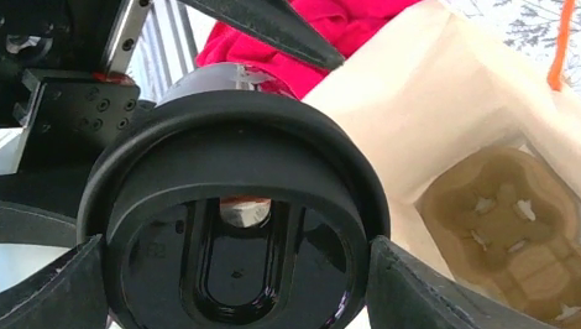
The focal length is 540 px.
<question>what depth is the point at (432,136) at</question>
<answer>approx. 404 millimeters</answer>
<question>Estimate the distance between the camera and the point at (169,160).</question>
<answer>approx. 127 millimeters</answer>
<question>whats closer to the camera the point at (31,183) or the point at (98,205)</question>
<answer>the point at (98,205)</answer>
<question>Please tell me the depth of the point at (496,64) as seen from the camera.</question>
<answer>approx. 320 millimeters</answer>
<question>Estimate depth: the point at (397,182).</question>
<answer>approx. 449 millimeters</answer>
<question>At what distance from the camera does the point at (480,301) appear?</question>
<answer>approx. 98 millimeters</answer>
